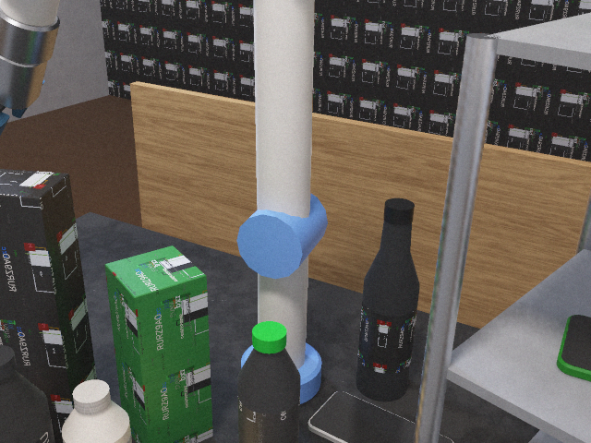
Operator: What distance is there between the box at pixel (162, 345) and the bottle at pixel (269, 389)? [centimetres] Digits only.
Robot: 11.0
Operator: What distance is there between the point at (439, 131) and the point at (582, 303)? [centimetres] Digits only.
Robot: 309.9
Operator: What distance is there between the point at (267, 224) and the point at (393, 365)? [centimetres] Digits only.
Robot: 22.0
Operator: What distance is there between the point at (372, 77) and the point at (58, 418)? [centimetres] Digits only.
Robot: 321.7
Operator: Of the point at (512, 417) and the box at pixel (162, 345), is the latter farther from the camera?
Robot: No
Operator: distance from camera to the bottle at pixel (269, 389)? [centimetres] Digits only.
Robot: 57.1
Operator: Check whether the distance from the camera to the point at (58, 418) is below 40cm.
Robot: No
